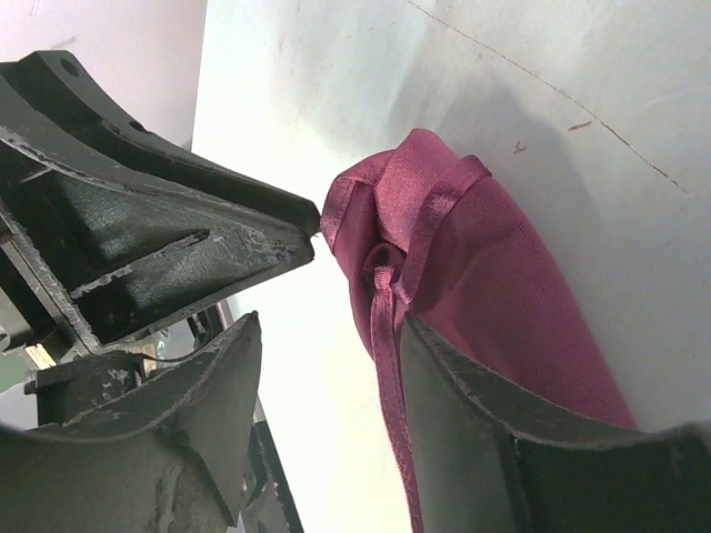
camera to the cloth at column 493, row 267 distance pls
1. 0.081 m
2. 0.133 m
2.
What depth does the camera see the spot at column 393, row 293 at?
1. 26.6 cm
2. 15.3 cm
2.
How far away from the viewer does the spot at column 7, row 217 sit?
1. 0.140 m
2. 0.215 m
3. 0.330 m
1.
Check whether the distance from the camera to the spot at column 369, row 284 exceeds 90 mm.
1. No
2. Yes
2.
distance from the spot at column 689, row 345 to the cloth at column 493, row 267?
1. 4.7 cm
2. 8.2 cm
1.
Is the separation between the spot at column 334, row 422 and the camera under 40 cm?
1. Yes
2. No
1.
